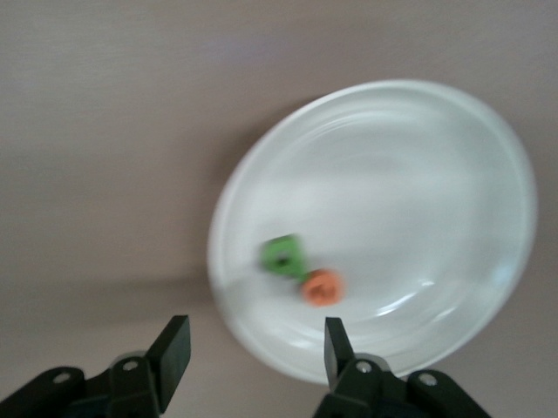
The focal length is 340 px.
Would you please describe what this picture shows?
A slightly blurry view of a white plate on a grayish-beige surface, with a small green object and a small orange object on it and two black gripper fingers at the bottom edge.

Guess how far the point at (455, 280) is from the lens.
~0.24 meters

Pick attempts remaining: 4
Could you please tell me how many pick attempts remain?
4 pick attempts

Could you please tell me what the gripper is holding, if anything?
Nothing

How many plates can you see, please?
One plate

